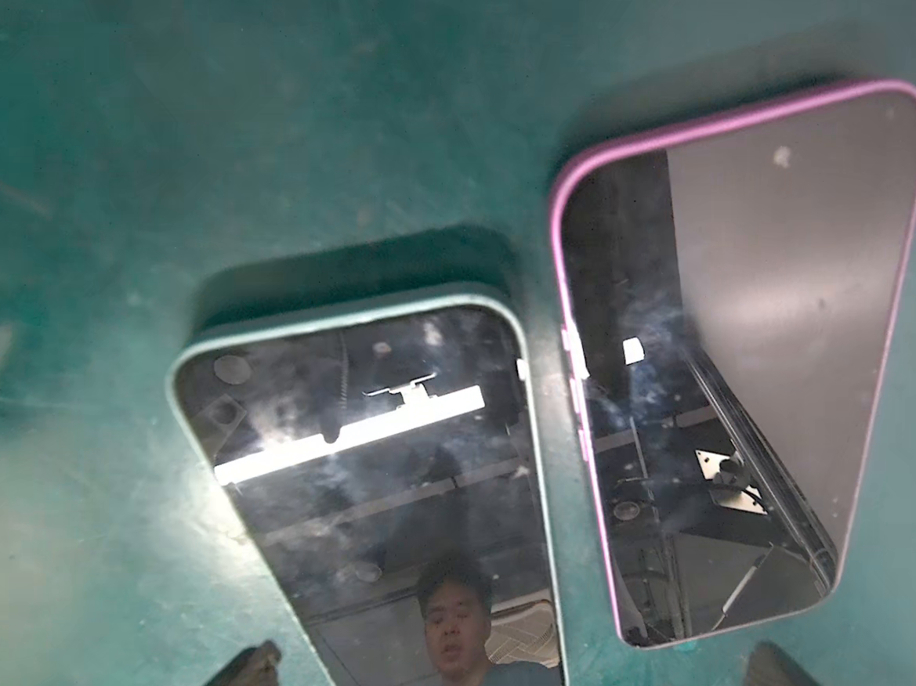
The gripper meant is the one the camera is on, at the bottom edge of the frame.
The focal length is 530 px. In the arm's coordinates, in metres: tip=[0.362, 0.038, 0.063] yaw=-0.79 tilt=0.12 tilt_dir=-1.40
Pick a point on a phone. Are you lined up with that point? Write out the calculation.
Phone: pixel (733, 226)
Where the gripper would land: (488, 501)
Error right in the picture ≈ 0.048 m
Error up in the picture ≈ 0.062 m
Picture right, in the arm's axes = (cos(yaw), sin(yaw)) = (cos(-0.79), sin(-0.79)) = (0.704, -0.710)
Picture up, in the arm's axes = (-sin(yaw), cos(yaw)) = (0.710, 0.704)
Move = error right · picture right + error up · picture up = 0.048 · (0.704, -0.710) + 0.062 · (0.710, 0.704) = (0.078, 0.010) m
Target = tip + move = (0.362, 0.038) + (0.078, 0.010) = (0.440, 0.048) m
Distance to move = √(0.078² + 0.010²) = 0.079 m
Lined up (within 0.02 m)? 0.079 ≥ 0.02, so no
